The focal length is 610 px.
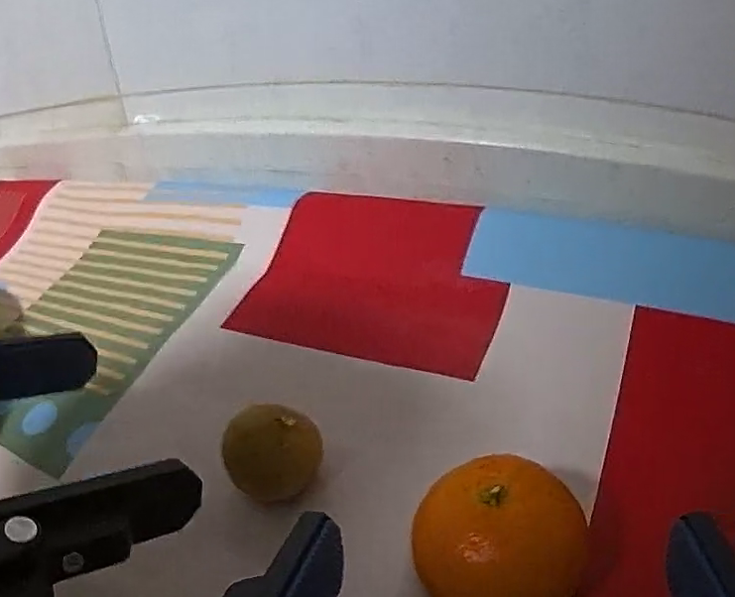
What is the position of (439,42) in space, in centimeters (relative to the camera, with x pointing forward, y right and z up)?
(24.2, 2.6, 10.9)

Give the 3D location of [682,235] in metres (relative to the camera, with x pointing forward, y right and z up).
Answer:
(0.218, 0.123, 0.027)

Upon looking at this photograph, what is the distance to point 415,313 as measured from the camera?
8.85 inches

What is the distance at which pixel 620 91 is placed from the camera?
8.62 inches

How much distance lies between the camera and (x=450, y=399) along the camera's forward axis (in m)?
0.19

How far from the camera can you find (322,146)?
28.1 cm

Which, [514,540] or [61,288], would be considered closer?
[514,540]

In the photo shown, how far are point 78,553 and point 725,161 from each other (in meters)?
0.24

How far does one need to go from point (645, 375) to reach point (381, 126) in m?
0.16

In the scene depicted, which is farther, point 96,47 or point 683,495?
point 96,47

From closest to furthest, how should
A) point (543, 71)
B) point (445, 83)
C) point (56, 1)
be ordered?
point (543, 71), point (445, 83), point (56, 1)

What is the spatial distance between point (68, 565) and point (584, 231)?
0.21 m

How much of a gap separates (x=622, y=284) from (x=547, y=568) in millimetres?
131

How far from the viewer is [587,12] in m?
0.21

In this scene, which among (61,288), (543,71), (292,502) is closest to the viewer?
(292,502)

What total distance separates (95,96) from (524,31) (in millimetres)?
272

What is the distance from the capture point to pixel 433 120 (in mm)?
259

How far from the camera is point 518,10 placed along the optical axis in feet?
0.72

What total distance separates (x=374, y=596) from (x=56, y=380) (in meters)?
0.12

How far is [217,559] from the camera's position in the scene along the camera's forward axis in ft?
0.53

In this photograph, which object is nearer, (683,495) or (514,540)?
(514,540)

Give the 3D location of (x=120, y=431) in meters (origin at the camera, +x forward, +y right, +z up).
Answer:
(0.207, -0.092, -0.045)

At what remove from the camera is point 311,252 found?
262mm
